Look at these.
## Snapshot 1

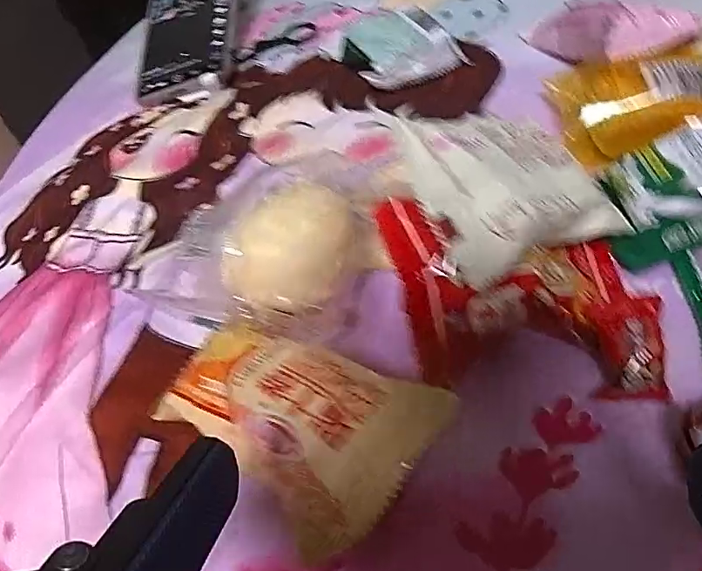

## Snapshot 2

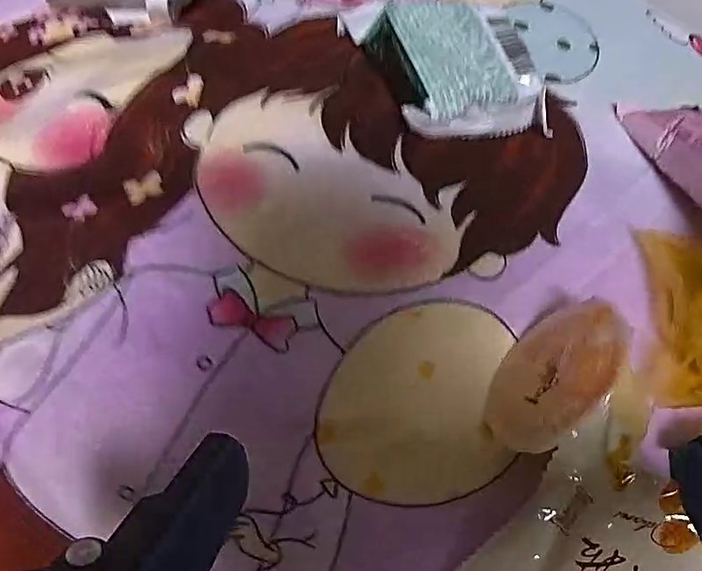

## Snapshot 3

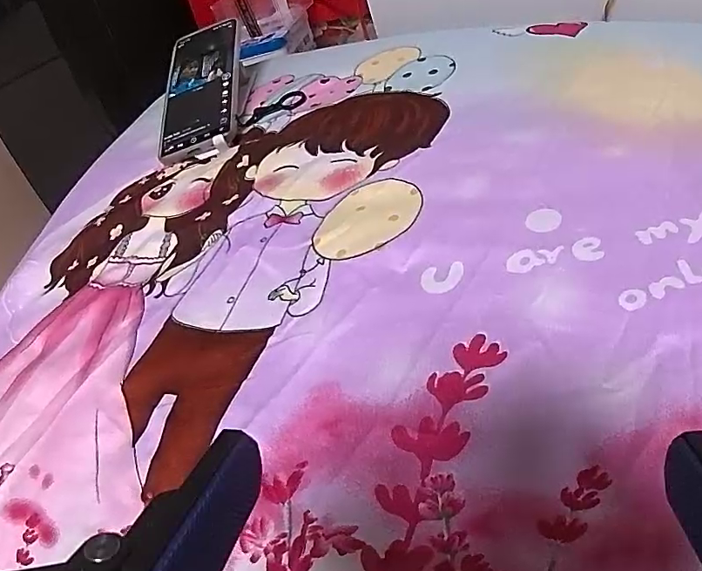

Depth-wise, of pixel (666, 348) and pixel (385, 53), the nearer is pixel (666, 348).
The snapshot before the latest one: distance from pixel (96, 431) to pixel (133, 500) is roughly 22 millimetres
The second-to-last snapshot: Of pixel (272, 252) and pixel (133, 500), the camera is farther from pixel (272, 252).
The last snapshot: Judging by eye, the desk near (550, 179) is 287 millimetres from the camera.
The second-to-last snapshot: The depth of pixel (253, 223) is 163 millimetres.
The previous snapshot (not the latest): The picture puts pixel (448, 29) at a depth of 181 millimetres.
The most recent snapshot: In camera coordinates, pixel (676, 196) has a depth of 248 millimetres.
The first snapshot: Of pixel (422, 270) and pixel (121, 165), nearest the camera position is pixel (422, 270).
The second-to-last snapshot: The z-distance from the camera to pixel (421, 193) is 175 millimetres.
